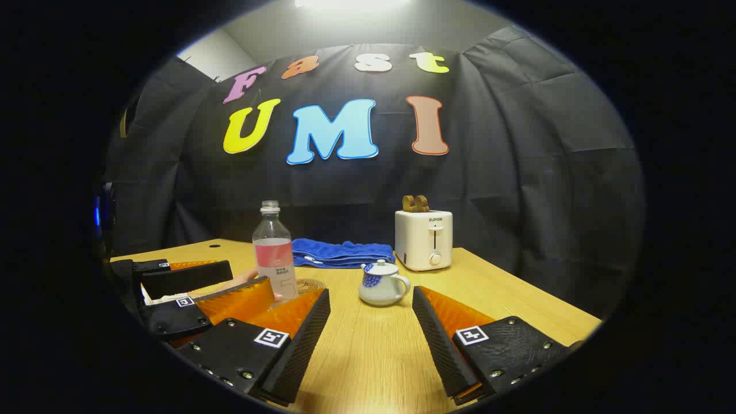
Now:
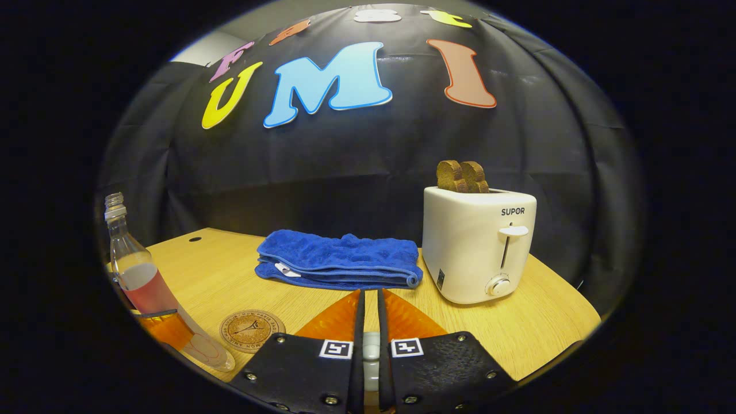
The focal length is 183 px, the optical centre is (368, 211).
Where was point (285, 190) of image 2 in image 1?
[302, 210]
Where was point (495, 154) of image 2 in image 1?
[443, 188]
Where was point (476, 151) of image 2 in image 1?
[432, 186]
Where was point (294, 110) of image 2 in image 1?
[311, 154]
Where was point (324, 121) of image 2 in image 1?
[332, 164]
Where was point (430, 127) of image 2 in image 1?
[400, 172]
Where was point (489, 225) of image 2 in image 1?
[423, 226]
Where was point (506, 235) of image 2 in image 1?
[432, 230]
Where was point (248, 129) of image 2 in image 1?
[271, 161]
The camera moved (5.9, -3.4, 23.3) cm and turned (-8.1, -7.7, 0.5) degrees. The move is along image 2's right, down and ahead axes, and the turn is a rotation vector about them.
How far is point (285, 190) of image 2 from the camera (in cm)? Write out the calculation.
In image 1: (302, 210)
Lens distortion: too large to triangulate
Estimated depth ≈ 43.4 cm
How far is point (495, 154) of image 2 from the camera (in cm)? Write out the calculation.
In image 1: (443, 188)
Lens distortion: too large to triangulate
Estimated depth ≈ 34.8 cm
